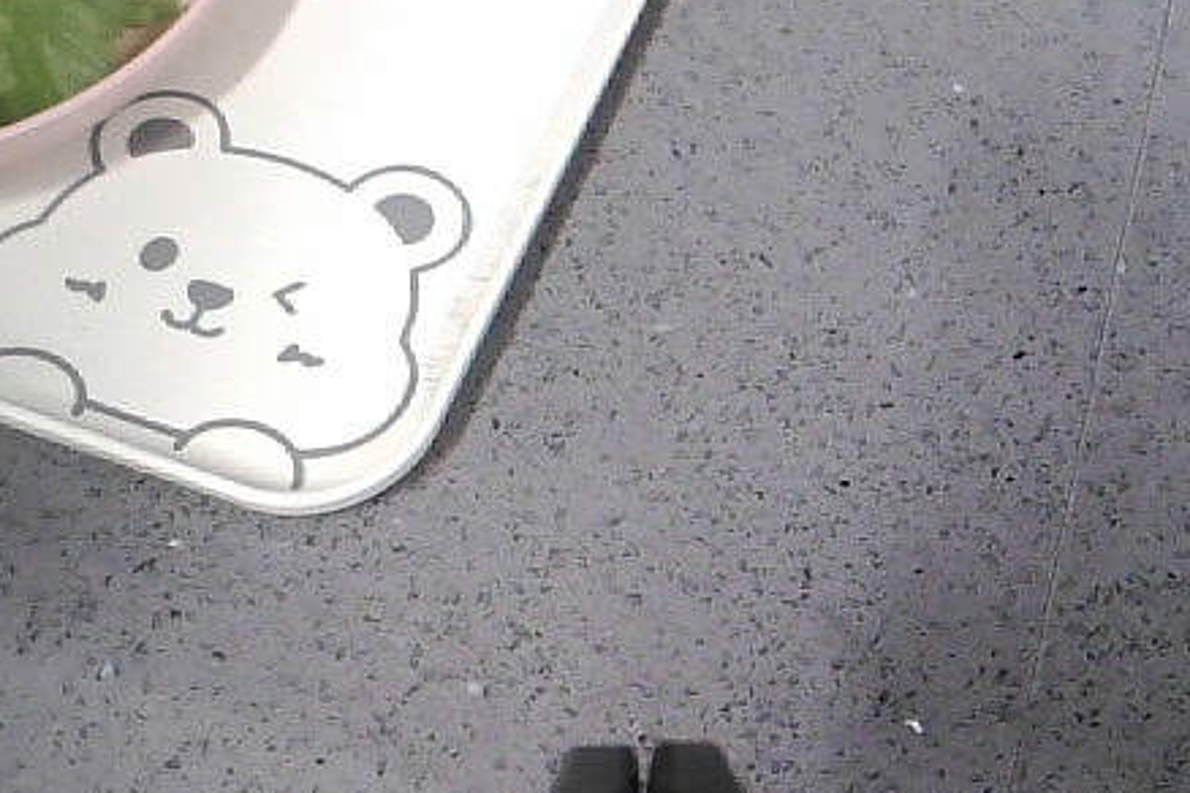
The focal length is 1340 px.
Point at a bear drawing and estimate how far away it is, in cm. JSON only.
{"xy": [215, 294], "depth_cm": 33.8}
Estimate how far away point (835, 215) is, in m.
0.37
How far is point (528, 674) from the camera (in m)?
0.30
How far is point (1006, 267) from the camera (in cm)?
36.2
